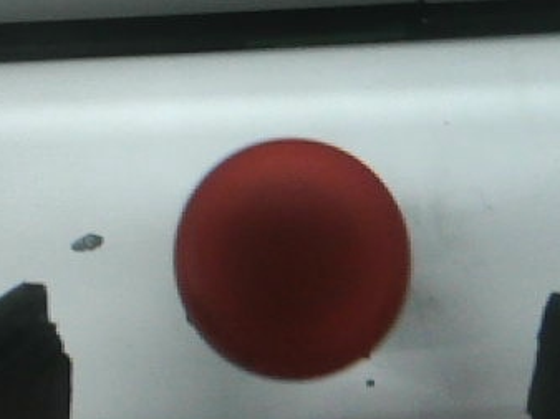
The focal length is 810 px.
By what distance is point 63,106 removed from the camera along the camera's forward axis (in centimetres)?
21.8

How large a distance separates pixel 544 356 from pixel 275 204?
0.05m

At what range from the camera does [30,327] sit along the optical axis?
0.10m

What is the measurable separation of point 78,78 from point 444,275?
11.0 centimetres

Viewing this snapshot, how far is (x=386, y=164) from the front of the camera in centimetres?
21.4

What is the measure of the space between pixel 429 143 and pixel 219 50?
0.06m

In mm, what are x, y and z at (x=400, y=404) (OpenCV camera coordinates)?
(29, 47, 197)

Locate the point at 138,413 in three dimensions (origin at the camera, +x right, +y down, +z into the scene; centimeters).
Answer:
(-3.4, 4.9, 20.0)

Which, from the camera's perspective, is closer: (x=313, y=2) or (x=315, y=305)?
(x=315, y=305)

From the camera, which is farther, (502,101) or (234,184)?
(502,101)

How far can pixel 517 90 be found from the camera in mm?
218

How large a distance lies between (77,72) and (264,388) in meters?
0.10

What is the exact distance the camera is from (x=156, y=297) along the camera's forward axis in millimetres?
207

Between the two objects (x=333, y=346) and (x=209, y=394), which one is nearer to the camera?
(x=333, y=346)

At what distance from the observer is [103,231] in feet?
0.69

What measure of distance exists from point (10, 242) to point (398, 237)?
116 millimetres

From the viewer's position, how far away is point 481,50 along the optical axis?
221mm

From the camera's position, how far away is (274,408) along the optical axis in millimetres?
198

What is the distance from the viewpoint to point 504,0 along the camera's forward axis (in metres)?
0.22

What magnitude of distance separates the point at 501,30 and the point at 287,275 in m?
0.12

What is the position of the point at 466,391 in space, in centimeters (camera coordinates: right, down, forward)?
(4.5, 4.4, 19.8)
